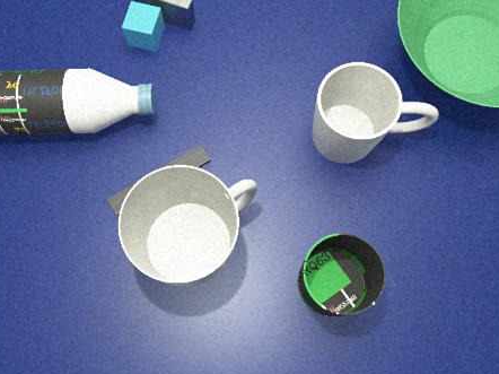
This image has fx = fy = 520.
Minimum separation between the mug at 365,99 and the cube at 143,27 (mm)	182 millimeters
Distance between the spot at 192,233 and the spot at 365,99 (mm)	213 millimeters
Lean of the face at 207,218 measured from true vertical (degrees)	90 degrees
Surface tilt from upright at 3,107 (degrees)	55 degrees
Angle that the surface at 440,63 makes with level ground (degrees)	0 degrees
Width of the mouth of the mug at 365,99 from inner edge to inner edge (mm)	68 millimeters
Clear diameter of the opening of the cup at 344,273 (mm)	64 millimeters
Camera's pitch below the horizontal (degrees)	72 degrees
